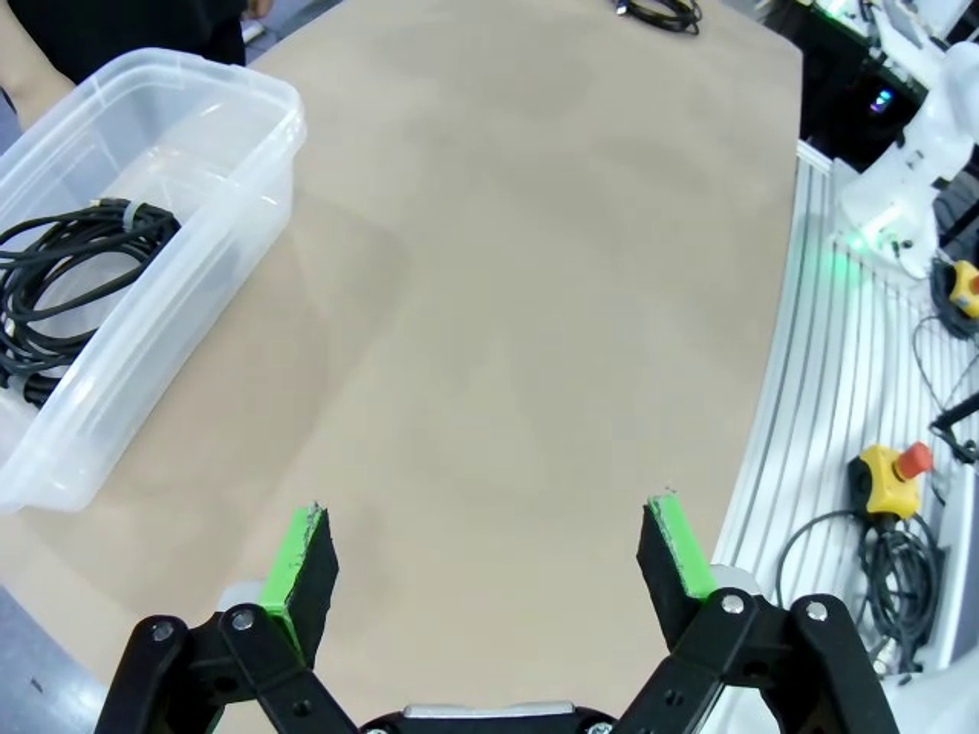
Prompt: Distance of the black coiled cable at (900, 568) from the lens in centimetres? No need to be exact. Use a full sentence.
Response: The black coiled cable at (900, 568) sits 52 cm from the camera.

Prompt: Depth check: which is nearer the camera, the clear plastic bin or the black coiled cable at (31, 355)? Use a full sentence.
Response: When the clear plastic bin and the black coiled cable at (31, 355) are compared by distance to the camera, the closer is the black coiled cable.

